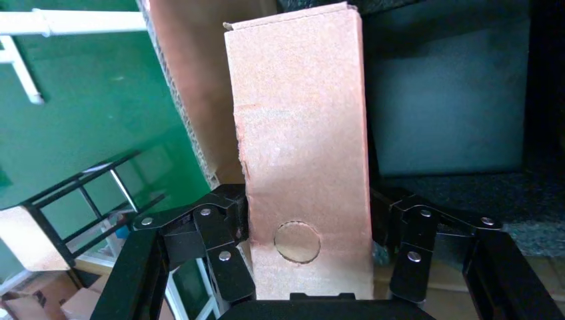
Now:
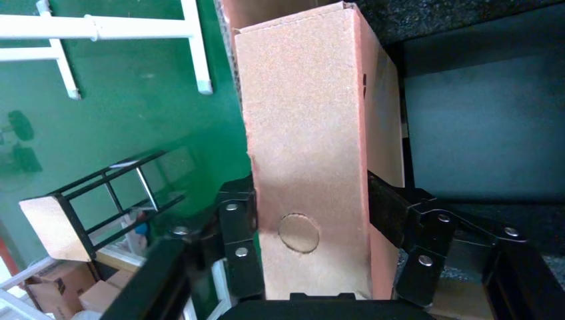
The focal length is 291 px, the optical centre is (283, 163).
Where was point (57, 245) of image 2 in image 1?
[33, 256]
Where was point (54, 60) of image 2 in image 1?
[10, 64]
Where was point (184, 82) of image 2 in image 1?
[153, 78]
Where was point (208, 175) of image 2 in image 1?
[187, 171]
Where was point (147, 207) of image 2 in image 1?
[127, 210]
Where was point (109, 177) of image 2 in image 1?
[82, 181]
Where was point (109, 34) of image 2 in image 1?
[63, 29]
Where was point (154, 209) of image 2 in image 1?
[134, 210]
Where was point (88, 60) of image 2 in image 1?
[48, 62]
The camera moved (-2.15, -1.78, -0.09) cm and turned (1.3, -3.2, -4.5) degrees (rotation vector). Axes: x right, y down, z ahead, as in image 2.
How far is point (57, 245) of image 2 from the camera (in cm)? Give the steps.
Same point in image 1: (33, 256)
Lens distortion: small
Without the rotation = (33, 256) rotated by (-1.3, 3.2, 4.5) degrees = (52, 240)
Disparity in x = 52 - 57 = -5 px, too small to triangulate
Depth by eye ≈ 120.2 cm
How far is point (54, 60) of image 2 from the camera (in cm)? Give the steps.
Same point in image 1: (10, 64)
Lens distortion: small
Without the rotation = (10, 64) rotated by (-1.3, 3.2, 4.5) degrees = (49, 57)
Disparity in x = 49 - 54 = -5 px, too small to triangulate
Depth by eye ≈ 157.0 cm
